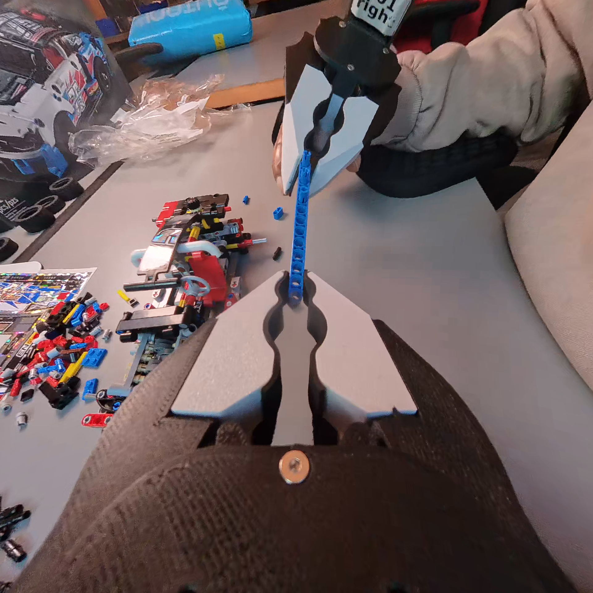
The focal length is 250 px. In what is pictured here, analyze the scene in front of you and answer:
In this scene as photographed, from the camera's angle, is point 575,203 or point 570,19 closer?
point 575,203

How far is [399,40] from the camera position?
2.511 feet

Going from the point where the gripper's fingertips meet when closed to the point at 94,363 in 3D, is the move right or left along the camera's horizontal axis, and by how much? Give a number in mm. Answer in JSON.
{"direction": "left", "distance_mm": 180}

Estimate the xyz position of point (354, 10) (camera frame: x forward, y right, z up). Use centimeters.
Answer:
(19.6, 4.6, 22.5)

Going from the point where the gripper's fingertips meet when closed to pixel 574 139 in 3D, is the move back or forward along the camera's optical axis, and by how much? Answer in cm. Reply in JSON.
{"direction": "forward", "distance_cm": 2.2}

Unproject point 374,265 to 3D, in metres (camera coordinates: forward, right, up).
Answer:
(0.237, 0.074, 0.030)

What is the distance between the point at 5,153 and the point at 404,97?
22.77 inches

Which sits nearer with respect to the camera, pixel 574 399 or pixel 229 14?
pixel 574 399

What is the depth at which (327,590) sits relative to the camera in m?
0.037

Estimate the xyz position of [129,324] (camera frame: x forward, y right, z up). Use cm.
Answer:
(17.6, -11.8, -2.0)

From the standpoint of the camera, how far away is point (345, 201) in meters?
0.302

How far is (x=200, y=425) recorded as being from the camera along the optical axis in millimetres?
61

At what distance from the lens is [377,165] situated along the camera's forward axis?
30.3cm

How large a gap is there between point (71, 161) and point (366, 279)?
59.3 centimetres

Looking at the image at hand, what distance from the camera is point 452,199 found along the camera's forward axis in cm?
27.1

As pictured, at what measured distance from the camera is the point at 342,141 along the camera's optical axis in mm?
181

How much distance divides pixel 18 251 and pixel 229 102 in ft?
1.622

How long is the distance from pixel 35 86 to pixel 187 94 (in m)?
0.245

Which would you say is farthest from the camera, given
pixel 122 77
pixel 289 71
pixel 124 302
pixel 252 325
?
pixel 122 77

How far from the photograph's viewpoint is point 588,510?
12.2 centimetres

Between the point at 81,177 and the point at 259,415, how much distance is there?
2.111 feet

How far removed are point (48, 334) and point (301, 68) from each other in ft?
1.059

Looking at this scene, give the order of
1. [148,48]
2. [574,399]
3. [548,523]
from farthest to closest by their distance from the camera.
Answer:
[148,48]
[574,399]
[548,523]

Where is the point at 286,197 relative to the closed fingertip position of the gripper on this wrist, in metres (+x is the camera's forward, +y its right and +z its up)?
(0.176, -0.013, 0.116)

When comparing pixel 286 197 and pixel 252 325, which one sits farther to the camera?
pixel 286 197

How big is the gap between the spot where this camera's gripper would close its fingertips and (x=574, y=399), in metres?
0.183

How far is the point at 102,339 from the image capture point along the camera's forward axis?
0.240 m
